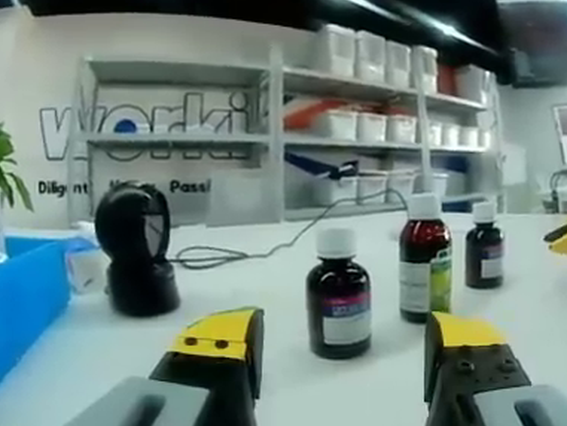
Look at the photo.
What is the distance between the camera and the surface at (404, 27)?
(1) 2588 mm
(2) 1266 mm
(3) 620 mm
1
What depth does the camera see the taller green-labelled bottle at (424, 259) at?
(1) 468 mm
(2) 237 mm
2
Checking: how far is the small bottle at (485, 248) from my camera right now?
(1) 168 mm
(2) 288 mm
2
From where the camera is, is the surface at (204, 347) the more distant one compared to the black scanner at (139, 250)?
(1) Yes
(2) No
2
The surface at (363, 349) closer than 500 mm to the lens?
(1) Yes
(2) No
1
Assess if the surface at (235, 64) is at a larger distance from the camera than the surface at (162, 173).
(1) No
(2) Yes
1
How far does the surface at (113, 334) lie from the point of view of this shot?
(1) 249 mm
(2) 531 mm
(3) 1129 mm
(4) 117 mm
1
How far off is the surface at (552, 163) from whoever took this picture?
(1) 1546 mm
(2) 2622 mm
2
